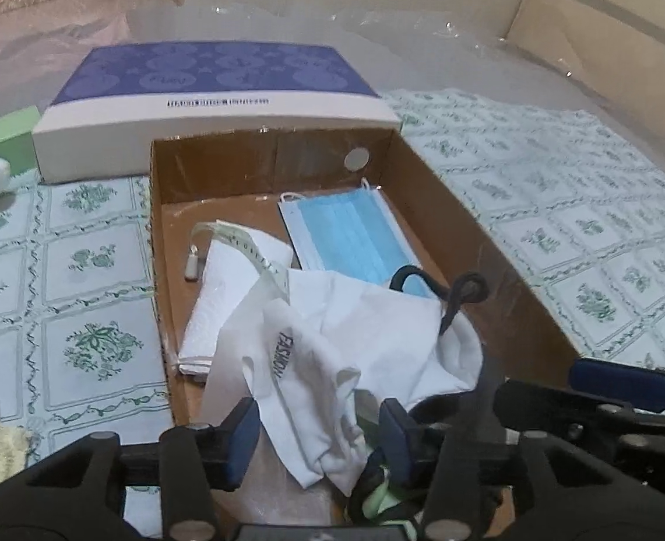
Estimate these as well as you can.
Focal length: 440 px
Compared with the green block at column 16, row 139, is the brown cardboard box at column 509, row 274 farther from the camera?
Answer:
no
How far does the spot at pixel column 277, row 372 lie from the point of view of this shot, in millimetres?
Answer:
217 mm
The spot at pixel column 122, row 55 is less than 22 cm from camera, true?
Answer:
no
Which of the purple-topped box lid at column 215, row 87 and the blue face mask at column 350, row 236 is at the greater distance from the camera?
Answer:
the purple-topped box lid
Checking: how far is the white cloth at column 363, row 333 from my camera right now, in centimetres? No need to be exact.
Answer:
21 cm
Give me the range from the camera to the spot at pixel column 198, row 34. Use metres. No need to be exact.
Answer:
0.73 m
